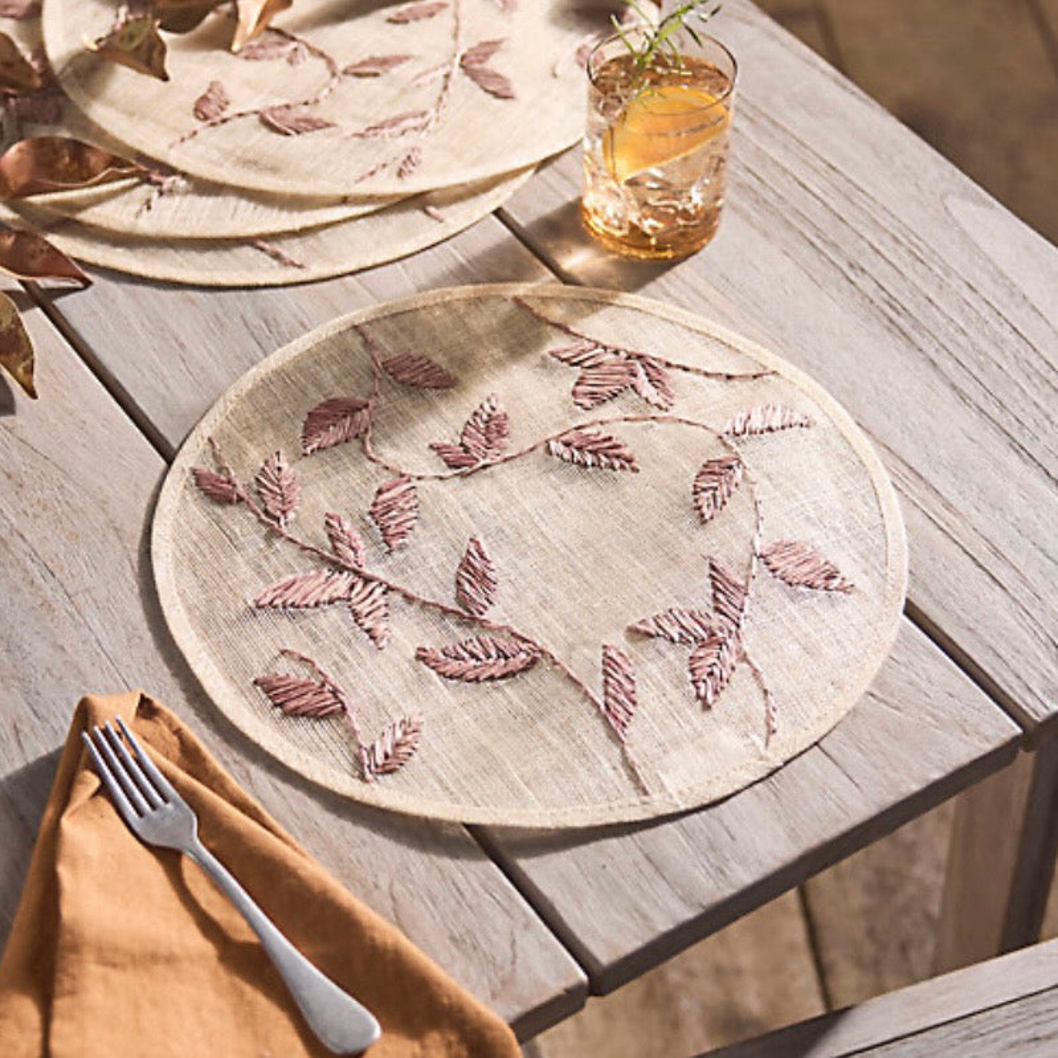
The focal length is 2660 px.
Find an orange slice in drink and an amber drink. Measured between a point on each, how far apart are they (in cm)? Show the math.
Orange slice in drink: pixel (662, 129), depth ≈ 136.4 cm
Amber drink: pixel (657, 146), depth ≈ 136.6 cm
Offset in the image plane ≈ 0.9 cm
Depth offset = 136.6 - 136.4 = 0.2 cm
Distance = √(offset in the image plane² + depth offset²) = √(0.9² + 0.2²) = 0.9 cm
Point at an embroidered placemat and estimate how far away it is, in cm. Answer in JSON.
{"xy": [529, 556], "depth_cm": 125.1}
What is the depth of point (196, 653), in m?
1.214
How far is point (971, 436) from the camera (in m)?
1.309
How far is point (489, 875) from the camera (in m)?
1.144
